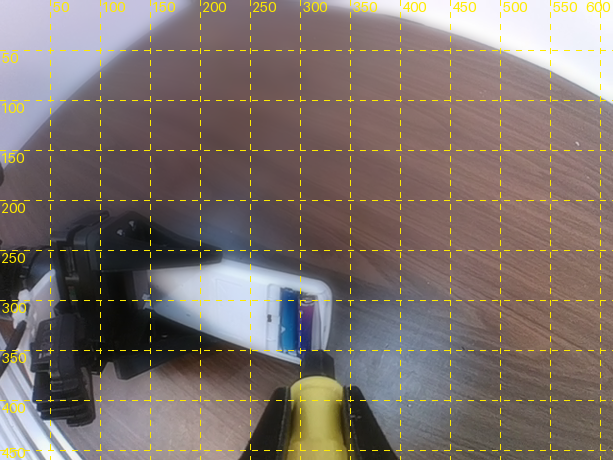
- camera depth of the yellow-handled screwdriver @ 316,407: 77mm
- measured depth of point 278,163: 309mm
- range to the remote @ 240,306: 187mm
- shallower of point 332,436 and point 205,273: Point 332,436
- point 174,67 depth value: 433mm
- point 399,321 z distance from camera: 225mm
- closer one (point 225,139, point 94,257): Point 94,257
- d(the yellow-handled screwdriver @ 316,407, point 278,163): 259mm
